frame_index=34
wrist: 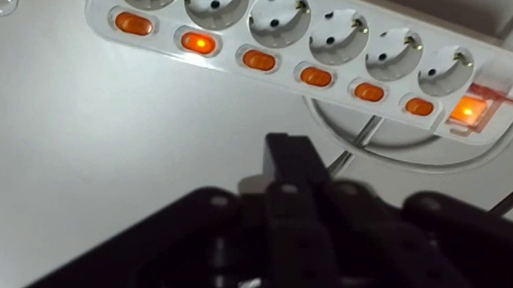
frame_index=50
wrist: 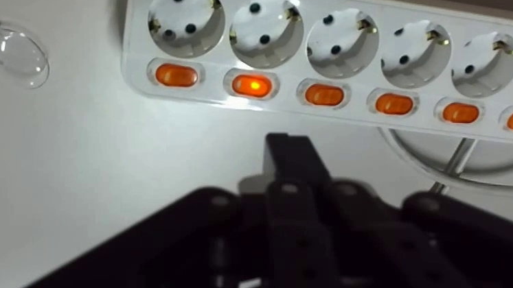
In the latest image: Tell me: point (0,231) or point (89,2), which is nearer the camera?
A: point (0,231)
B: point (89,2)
B

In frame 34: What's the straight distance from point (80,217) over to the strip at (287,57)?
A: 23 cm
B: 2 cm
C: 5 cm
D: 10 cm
A

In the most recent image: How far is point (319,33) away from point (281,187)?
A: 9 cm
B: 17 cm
B

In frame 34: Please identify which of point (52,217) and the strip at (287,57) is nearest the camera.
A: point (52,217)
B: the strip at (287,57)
B

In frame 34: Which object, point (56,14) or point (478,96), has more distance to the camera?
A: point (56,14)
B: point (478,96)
B

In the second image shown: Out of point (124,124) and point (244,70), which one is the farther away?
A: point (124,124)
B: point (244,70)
A

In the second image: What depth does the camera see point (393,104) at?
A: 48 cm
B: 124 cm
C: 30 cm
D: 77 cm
C

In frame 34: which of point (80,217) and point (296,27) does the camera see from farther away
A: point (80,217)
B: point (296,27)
A

